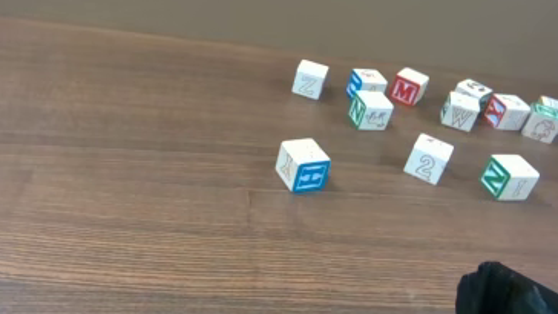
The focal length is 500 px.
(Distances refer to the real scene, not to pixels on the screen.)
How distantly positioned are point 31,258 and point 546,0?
2.170ft

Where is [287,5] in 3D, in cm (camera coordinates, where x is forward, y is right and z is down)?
(60.3, 1.0, -18.7)

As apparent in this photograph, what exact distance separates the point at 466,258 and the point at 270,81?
0.27m

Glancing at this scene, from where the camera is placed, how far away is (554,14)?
665 mm

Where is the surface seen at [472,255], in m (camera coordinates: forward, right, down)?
(0.394, 0.144, 0.072)

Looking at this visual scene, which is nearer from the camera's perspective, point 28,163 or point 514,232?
point 28,163

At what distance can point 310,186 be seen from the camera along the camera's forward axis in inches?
16.17

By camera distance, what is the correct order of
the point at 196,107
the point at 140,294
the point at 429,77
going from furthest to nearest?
the point at 429,77 → the point at 196,107 → the point at 140,294

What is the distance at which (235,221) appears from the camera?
0.37 meters

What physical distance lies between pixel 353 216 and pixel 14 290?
0.795 feet

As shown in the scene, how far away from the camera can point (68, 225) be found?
325 mm

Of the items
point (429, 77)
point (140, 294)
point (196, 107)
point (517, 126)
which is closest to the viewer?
point (140, 294)

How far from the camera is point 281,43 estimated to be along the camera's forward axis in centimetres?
63.5

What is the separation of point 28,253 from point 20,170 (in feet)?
0.27

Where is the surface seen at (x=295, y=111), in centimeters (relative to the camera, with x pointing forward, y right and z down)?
(51.5, 1.5, -4.8)

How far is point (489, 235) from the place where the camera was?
0.42m

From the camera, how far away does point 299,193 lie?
0.41 m

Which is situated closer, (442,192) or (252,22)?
(442,192)

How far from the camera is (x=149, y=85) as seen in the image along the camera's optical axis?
0.49 m

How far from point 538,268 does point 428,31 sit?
0.35 m

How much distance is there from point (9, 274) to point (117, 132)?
163 mm

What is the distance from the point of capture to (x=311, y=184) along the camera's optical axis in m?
0.41

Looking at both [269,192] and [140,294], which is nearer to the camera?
[140,294]
